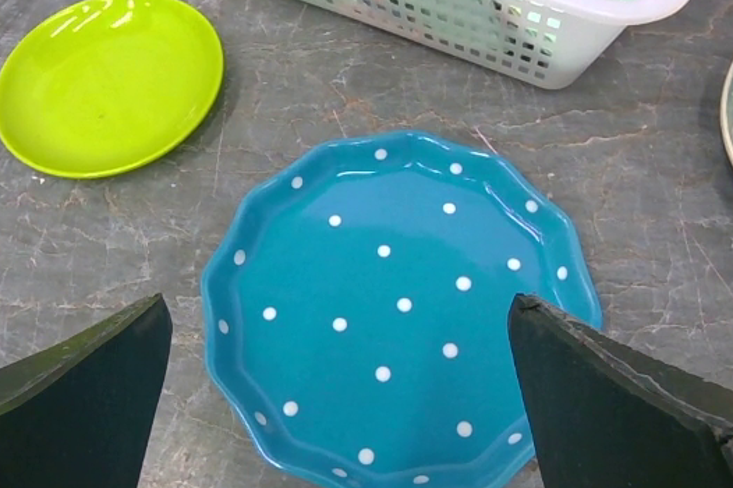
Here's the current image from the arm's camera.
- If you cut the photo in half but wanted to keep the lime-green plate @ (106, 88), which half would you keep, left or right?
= left
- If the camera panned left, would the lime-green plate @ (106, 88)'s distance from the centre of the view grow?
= no
